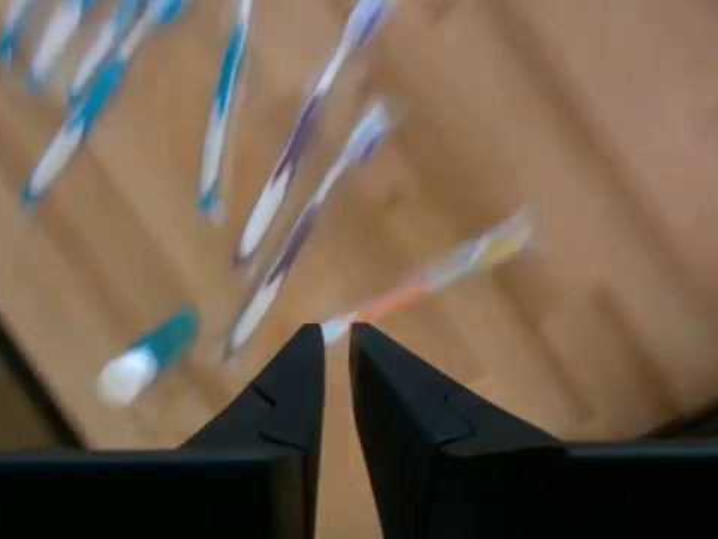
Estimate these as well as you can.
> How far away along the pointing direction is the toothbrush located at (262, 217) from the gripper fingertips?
224 mm
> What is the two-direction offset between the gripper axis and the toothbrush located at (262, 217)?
35 mm to the left and 31 mm down
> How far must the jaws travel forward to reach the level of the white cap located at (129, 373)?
136 mm
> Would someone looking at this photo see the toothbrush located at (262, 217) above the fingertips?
yes
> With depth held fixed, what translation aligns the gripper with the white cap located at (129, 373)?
105 mm to the left and 97 mm down
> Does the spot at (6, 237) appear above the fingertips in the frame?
yes
